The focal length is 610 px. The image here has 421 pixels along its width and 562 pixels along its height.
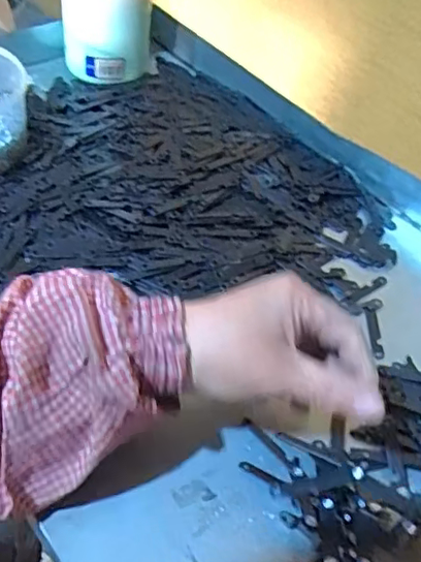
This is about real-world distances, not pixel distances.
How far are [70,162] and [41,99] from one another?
0.12m

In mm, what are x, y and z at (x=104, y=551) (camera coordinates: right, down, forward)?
(-58, 148, 319)

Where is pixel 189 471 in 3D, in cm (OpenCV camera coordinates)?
(-1.3, 11.5, 35.7)

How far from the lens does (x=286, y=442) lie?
14.85 inches

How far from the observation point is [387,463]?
377 millimetres

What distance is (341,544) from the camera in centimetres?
32.8

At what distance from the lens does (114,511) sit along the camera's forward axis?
336mm

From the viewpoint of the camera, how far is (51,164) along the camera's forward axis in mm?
545

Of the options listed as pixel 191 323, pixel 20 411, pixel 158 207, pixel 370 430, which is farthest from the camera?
pixel 158 207

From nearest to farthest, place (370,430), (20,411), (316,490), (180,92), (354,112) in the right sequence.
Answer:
(20,411), (316,490), (370,430), (180,92), (354,112)

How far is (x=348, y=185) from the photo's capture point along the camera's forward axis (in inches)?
22.47

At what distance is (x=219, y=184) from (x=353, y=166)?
0.14 m

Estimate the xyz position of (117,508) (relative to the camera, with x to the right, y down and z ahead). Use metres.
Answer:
(-0.054, 0.131, 0.337)

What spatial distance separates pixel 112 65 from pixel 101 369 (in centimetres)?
44.6

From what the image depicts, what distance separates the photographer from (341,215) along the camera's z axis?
1.809 feet

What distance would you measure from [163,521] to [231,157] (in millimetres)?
336

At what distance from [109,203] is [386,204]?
0.25 m

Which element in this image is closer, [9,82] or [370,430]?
[370,430]

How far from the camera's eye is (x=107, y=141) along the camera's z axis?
573 millimetres

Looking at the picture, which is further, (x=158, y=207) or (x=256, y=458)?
(x=158, y=207)

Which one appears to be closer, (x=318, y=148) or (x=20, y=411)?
(x=20, y=411)

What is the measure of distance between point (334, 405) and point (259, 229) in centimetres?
21.6

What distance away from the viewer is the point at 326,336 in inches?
13.12
